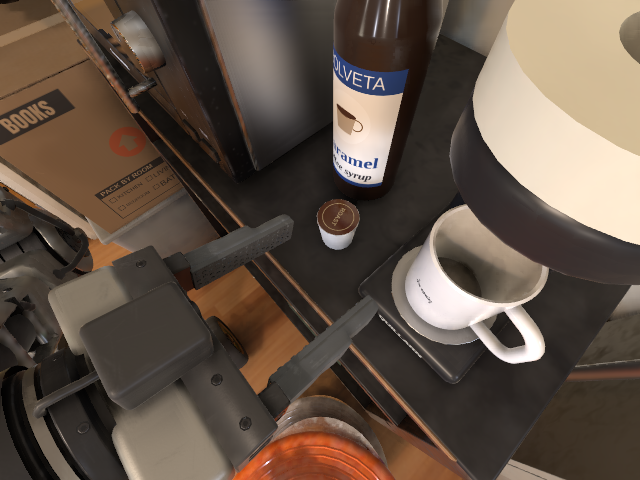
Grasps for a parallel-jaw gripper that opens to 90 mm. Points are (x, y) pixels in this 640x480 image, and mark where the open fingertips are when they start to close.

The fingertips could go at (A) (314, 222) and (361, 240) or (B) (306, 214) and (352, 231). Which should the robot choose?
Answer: A

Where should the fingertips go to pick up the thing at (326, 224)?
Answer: [[308, 230], [367, 232]]

